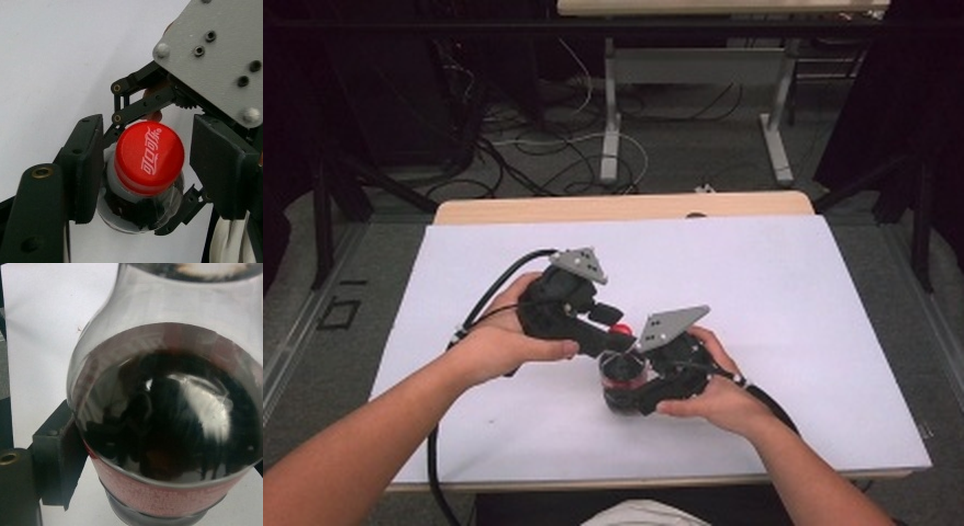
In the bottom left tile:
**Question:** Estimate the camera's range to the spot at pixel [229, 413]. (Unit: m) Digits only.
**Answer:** 0.064

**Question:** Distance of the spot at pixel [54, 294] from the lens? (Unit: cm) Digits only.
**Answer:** 33.4

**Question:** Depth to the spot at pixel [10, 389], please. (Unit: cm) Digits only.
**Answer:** 24.7

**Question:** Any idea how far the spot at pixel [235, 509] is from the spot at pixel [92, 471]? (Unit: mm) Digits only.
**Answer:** 108

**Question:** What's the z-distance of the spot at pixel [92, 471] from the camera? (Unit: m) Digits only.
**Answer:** 0.189

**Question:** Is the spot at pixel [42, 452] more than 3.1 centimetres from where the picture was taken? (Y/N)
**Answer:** Y.

